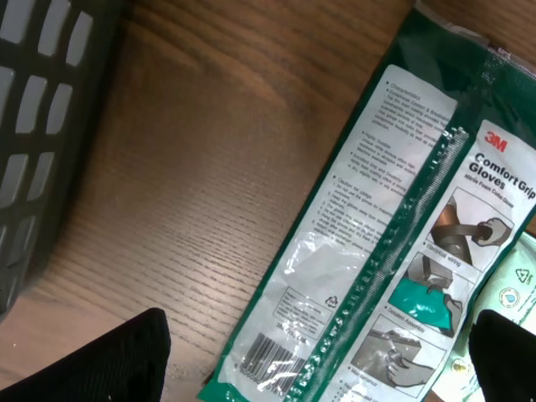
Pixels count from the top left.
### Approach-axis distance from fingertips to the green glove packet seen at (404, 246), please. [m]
The green glove packet seen at (404, 246) is 0.124m ahead.

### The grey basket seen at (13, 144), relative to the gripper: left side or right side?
left

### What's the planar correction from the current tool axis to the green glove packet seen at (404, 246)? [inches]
Aligning the claw with the green glove packet seen at (404, 246) in the gripper frame takes 2.2in to the right and 2.2in down.

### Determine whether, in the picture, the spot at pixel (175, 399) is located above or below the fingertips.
The spot at pixel (175, 399) appears below the fingertips in the picture.

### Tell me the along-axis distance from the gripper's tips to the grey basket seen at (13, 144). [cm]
8.9cm or so.

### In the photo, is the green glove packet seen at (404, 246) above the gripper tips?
Yes.

